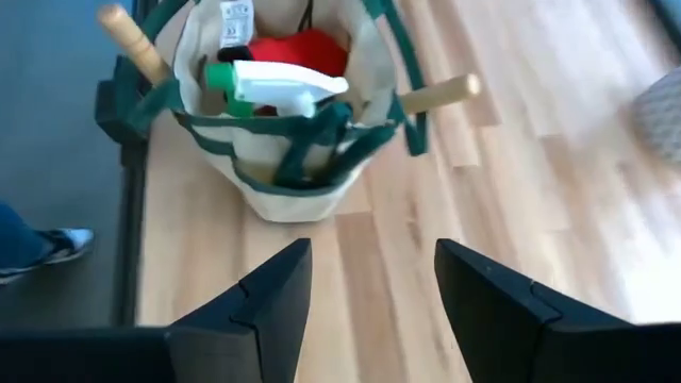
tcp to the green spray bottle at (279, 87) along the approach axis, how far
12.8 cm.
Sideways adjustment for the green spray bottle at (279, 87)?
Left by 5.3 cm.
